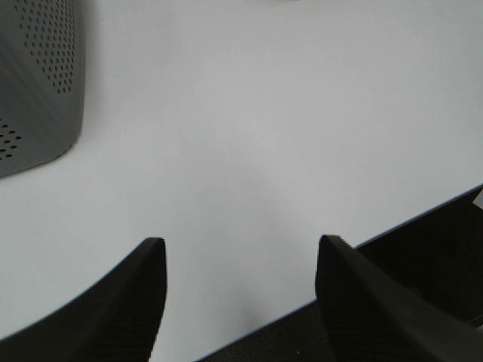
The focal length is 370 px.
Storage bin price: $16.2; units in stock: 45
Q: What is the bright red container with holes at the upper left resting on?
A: It's grey, not red, and rests on a white surface.
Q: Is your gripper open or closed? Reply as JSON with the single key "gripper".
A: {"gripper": "open"}
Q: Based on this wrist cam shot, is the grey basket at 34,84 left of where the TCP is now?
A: yes
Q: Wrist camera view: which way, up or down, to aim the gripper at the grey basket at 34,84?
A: up
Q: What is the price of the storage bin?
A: The storage bin costs $16.2.
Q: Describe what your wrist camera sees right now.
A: I see a mostly bare, white surface with its edge running diagonally across the lower right, and a dark area beyond it. Part of a grey container with small holes in it is at the upper left. My two dark gripper fingers reach in from the bottom of the view.
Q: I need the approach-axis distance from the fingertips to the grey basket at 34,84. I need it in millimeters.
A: 230 mm
